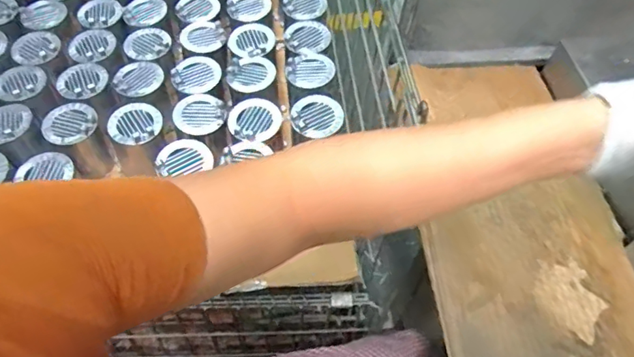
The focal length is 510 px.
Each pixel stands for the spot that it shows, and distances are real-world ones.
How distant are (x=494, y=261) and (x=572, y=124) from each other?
0.708 feet

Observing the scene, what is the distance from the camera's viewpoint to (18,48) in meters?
0.895

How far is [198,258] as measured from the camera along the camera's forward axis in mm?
283

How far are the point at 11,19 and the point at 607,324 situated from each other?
1073 millimetres

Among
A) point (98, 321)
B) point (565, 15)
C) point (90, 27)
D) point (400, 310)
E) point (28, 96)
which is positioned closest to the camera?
point (98, 321)

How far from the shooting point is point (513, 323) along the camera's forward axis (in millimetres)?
484

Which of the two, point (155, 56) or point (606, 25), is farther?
point (155, 56)

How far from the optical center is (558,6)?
0.665 meters

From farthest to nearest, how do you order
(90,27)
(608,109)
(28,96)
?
(90,27)
(28,96)
(608,109)

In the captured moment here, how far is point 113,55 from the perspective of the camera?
901mm

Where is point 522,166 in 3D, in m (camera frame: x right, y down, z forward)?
(0.137, -0.009, 0.351)

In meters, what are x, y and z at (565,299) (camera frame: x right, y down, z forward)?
(0.234, 0.114, 0.504)

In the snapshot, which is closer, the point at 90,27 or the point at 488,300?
the point at 488,300

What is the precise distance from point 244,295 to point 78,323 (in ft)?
1.881

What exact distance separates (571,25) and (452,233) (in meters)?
0.371

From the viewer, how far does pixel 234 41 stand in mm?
942

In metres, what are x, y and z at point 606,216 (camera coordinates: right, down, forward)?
(0.301, 0.038, 0.556)

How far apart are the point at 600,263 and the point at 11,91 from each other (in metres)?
0.889

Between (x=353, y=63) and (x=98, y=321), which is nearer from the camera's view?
(x=98, y=321)

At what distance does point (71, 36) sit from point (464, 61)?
743 mm

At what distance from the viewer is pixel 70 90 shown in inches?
33.50

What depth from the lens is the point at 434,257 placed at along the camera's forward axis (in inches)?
20.24

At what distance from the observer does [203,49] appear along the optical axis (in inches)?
36.65
